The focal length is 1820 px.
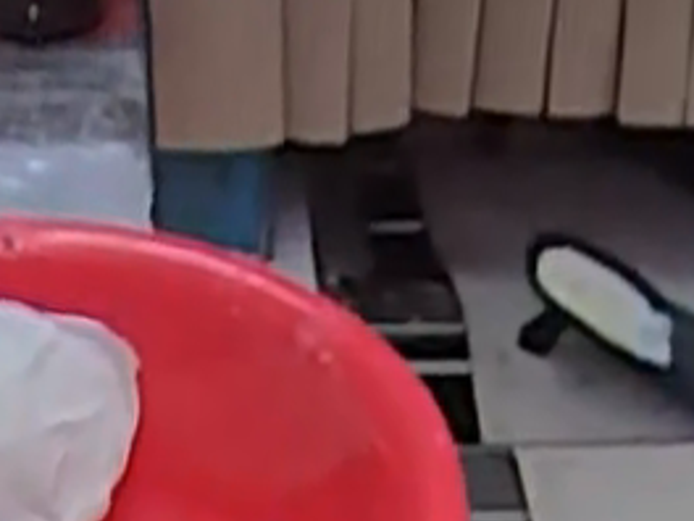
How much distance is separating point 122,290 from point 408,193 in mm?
336

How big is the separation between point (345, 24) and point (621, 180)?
187 mm

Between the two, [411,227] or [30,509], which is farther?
[411,227]

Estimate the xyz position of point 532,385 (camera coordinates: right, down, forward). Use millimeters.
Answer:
(84, 57, 845)

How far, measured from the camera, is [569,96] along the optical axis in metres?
0.809

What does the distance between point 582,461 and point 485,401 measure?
85 millimetres

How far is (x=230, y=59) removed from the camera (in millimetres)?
949

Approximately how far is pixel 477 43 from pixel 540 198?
128 mm

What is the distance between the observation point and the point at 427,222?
3.219ft

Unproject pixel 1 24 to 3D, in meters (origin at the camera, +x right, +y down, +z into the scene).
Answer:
(-0.207, -0.142, 1.085)

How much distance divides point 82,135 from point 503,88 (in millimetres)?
218

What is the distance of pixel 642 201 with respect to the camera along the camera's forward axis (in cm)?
94.1

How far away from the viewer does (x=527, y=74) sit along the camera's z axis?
89.9 cm

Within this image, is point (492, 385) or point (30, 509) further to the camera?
point (492, 385)

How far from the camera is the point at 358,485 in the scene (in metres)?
0.587

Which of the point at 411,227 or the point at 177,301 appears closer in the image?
the point at 177,301

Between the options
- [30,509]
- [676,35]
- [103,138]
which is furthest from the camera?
[103,138]

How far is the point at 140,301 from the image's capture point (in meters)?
0.650

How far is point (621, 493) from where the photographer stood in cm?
75.5

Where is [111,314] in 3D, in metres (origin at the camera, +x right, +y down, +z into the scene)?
(-0.086, 0.020, 0.660)

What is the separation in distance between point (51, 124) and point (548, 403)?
31.3cm

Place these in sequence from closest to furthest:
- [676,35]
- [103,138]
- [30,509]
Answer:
[30,509]
[676,35]
[103,138]

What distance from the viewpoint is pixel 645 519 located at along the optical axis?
0.739 m
